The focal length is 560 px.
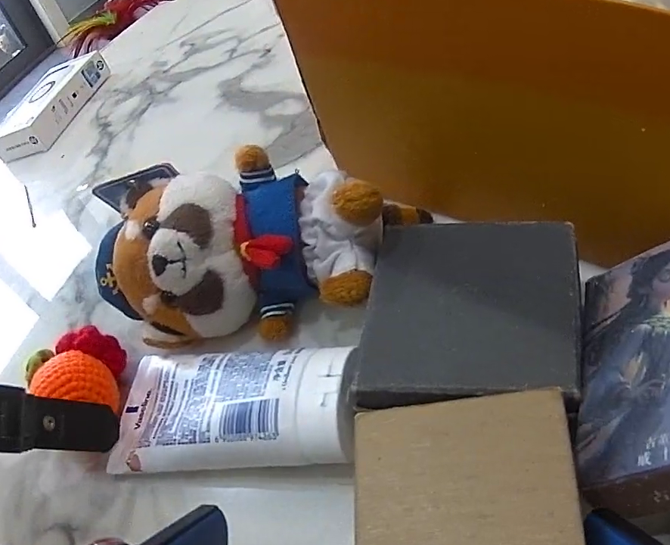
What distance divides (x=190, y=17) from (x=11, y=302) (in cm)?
34.9

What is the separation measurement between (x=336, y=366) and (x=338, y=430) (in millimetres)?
21

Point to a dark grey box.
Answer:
(469, 315)

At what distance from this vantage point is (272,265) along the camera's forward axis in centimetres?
18.9

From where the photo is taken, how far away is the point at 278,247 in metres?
0.19

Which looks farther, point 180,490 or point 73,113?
point 73,113

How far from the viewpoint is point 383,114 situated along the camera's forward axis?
208 millimetres

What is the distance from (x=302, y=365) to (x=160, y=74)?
35.3 centimetres

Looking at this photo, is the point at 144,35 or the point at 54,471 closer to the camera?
the point at 54,471

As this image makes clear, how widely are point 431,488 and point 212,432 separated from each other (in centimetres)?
9.6

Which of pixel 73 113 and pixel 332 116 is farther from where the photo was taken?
pixel 73 113

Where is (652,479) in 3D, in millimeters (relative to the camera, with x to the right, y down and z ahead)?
(69, 43, 101)

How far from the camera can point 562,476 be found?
0.10 m

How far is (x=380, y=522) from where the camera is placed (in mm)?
104

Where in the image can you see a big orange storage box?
[643,132]

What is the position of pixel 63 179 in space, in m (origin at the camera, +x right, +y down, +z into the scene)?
(-0.204, -0.077, 0.382)

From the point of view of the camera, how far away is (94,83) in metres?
0.49

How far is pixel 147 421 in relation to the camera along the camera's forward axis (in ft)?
0.64

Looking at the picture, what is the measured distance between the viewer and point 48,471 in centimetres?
21.3

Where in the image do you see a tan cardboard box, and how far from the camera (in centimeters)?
(469, 512), 10.0 centimeters
